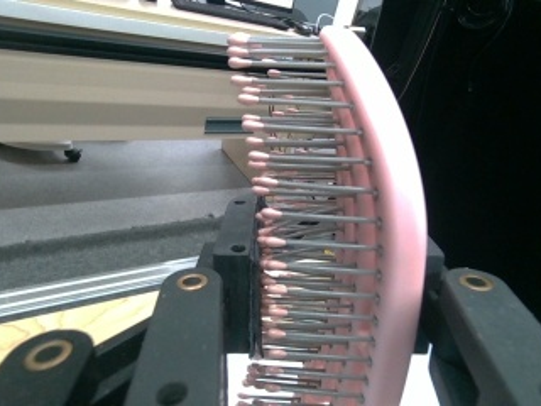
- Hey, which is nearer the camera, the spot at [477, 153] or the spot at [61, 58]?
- The spot at [61, 58].
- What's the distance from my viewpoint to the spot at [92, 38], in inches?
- 30.8 inches.
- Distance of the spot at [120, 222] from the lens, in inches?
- 55.3 inches.
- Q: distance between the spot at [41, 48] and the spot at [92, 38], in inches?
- 4.0 inches.
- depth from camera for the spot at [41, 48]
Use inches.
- 29.2 inches.
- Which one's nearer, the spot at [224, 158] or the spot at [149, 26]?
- The spot at [149, 26].
